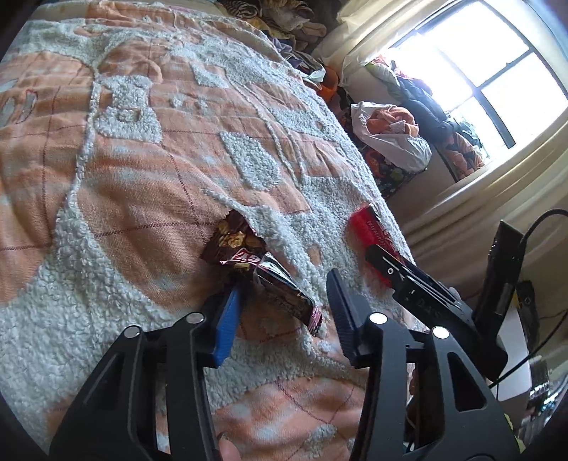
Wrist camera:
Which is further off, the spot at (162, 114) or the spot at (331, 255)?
the spot at (331, 255)
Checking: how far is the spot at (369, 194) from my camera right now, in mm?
That's 260 mm.
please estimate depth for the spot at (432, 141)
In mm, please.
1026 mm or so.
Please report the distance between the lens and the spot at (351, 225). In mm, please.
214 mm from the camera.
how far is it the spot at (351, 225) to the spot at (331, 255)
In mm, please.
Straight line: 56 mm.
